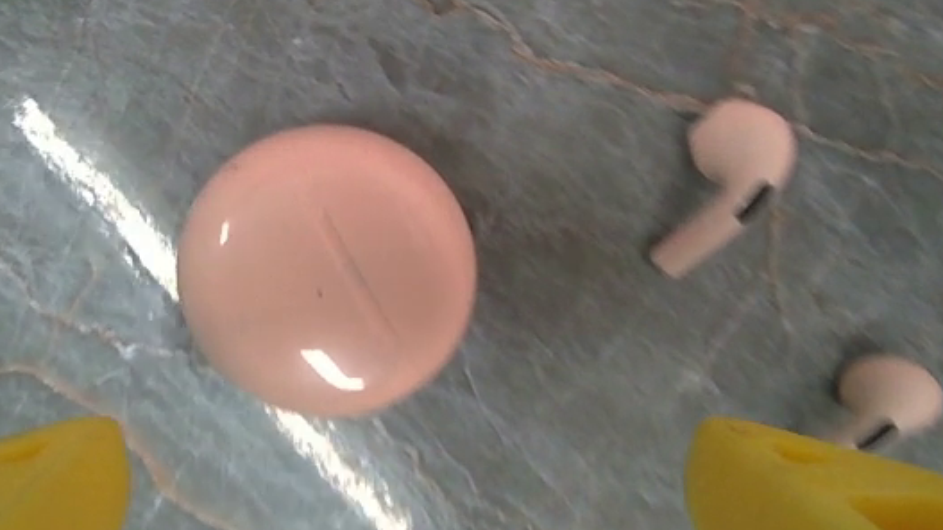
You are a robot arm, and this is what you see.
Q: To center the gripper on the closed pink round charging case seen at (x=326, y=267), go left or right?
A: Pretty sure it's left.
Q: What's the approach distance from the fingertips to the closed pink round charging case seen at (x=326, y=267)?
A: The closed pink round charging case seen at (x=326, y=267) is 1.0 inches ahead.
